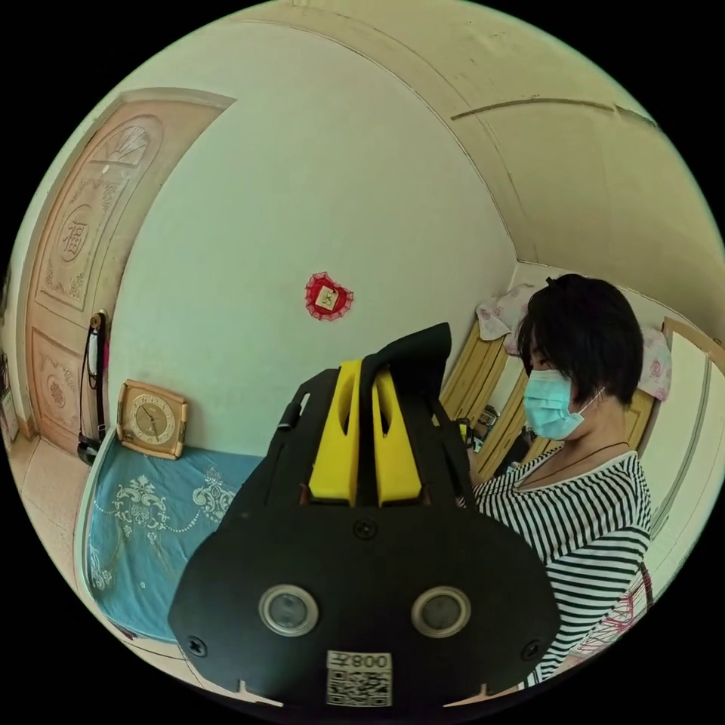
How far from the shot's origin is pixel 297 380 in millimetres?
1362

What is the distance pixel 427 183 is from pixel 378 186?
1.657ft

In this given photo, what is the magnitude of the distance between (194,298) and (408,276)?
1.41m

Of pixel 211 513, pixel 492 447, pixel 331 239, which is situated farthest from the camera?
pixel 492 447

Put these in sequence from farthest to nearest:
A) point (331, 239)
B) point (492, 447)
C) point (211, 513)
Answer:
point (492, 447)
point (331, 239)
point (211, 513)

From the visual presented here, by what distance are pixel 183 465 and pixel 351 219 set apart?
5.924 feet

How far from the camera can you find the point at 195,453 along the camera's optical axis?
1063 millimetres

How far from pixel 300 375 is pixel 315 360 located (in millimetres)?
140

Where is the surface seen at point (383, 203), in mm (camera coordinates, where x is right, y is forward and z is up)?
(124, 1170, 1097)

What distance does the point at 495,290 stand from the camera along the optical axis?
2.27 m

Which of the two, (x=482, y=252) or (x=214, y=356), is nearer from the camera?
(x=214, y=356)

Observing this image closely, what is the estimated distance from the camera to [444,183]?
1.33 meters

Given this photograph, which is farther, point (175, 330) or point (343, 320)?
point (343, 320)

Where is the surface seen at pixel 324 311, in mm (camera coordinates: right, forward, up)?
(-250, 1289, 356)

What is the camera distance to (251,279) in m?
0.98

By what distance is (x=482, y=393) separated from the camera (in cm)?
197.6

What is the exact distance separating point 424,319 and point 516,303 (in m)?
1.16

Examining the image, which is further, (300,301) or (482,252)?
(482,252)

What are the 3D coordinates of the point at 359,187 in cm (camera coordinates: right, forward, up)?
(-3.4, 104.5, 112.2)

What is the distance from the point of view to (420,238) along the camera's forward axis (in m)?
1.43

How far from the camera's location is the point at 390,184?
3.713 ft

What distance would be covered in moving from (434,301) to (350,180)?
117.9cm

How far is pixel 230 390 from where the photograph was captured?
3.744ft
